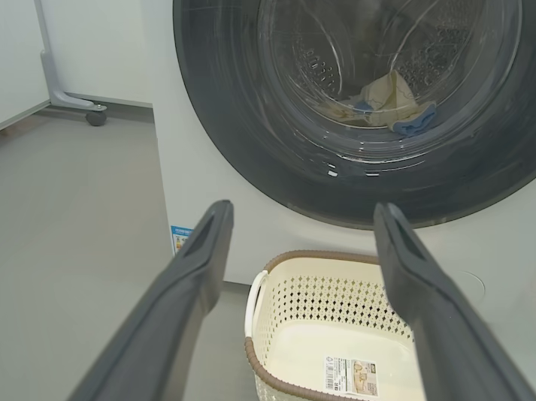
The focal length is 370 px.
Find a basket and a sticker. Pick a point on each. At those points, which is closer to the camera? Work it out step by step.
Basket: at (327, 332), depth ≈ 60.4 cm
Sticker: at (350, 373), depth ≈ 54.5 cm
Comparison: 54.5 < 60.4
Answer: sticker
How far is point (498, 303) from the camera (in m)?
0.590
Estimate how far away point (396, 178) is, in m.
0.479
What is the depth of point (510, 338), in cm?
61.7
